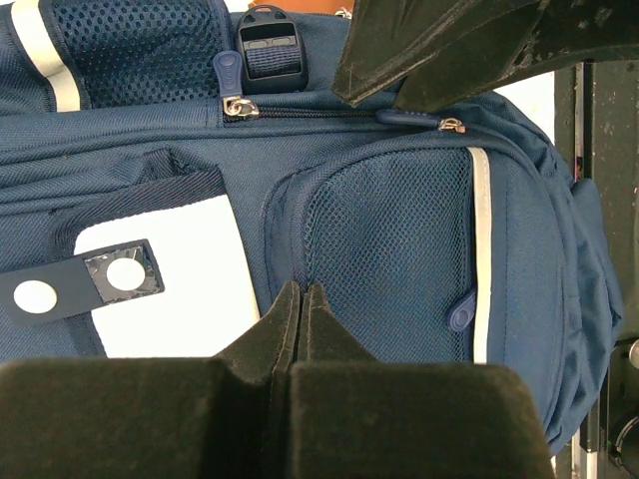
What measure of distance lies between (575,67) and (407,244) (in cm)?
24.4

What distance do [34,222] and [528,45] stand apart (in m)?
0.207

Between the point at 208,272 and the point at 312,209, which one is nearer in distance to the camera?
the point at 312,209

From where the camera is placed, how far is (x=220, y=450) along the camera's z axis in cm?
4.1

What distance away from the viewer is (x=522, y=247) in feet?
0.678

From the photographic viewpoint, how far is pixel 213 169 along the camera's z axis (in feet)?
0.565

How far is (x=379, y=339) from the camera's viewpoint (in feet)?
0.623

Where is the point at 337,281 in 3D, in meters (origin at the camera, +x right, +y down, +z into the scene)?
(0.007, 0.015, 0.171)

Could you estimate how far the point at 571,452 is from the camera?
35.1 centimetres

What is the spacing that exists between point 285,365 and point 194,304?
11.9 centimetres

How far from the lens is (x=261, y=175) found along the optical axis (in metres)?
0.181

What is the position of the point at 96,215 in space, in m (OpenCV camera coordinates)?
(-0.090, -0.013, 0.155)

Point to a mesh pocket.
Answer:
[389,259]

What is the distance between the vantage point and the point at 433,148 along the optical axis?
181mm

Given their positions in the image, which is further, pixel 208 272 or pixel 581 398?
pixel 581 398

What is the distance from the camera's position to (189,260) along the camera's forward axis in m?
0.175

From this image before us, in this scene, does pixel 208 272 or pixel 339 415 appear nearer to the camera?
pixel 339 415

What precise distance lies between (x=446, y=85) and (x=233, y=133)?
0.101 meters
